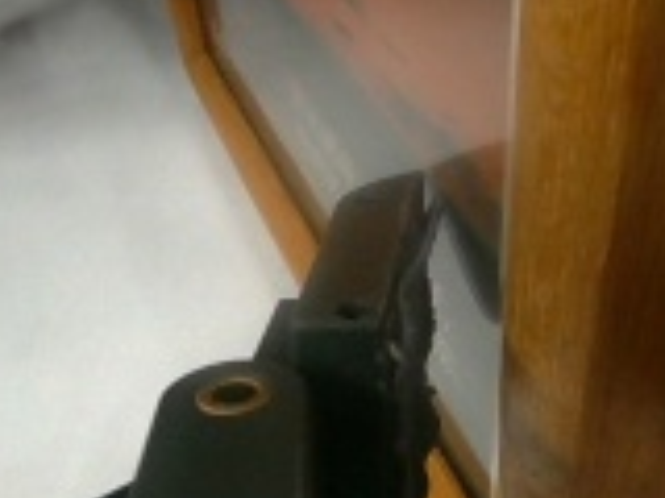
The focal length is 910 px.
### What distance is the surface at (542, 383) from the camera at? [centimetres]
Maybe 7.8 centimetres.

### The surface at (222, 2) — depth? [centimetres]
Roughly 20.3 centimetres.

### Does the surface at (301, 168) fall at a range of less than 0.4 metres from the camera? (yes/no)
Yes.

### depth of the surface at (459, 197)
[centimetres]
Estimated at 9.5 centimetres.

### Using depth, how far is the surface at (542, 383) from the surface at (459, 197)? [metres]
0.025 metres or so.

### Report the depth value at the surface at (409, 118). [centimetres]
10.5 centimetres, roughly.

